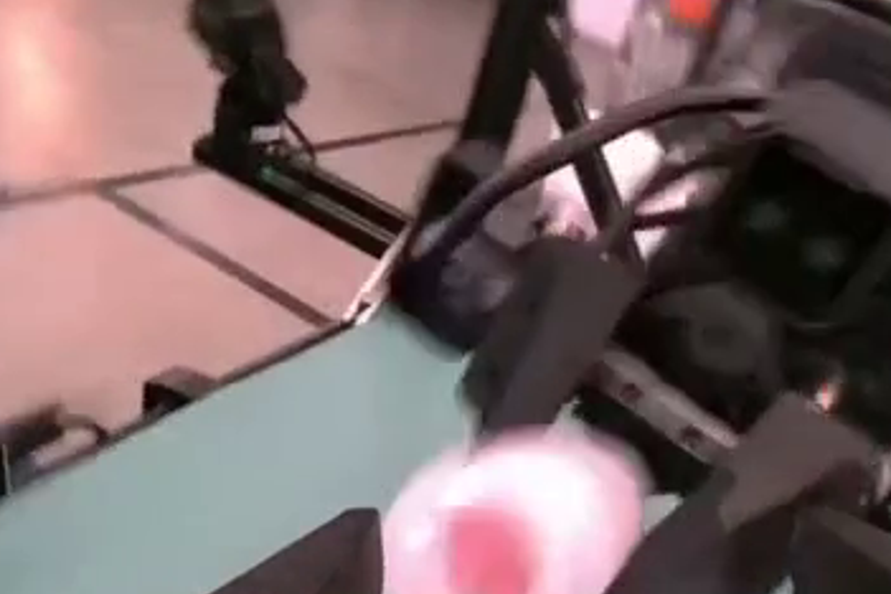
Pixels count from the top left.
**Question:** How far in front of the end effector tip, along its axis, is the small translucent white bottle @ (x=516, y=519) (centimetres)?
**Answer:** Approximately 2.0cm.

